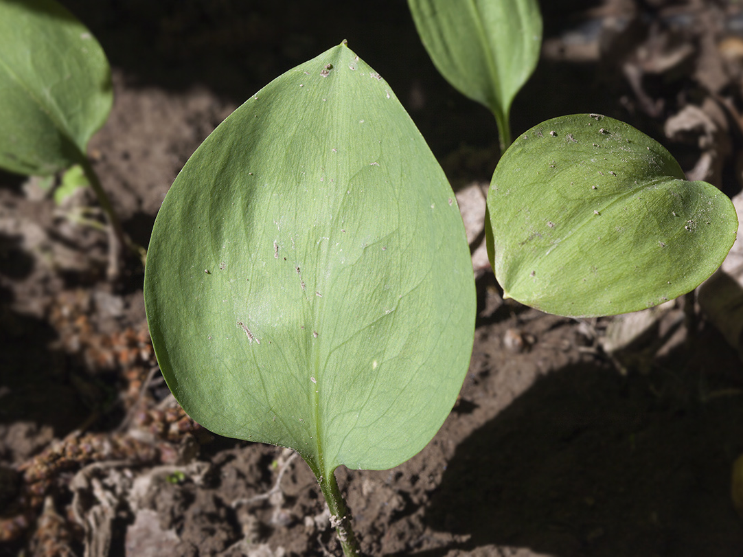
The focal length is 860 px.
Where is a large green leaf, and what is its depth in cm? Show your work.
Position in the image: (316, 275)
Edges: (301, 64), (327, 475)
Apparent span = √((327 − 301)² + (475 − 64)²) = 412 px
True span ≈ 6.5 cm
Distance from the camera = focal length × true span ÷ apparent span = 860 × 6.5 ÷ 412 = 13.6 cm
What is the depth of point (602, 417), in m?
0.18
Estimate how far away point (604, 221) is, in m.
0.13
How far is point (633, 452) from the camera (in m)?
0.18
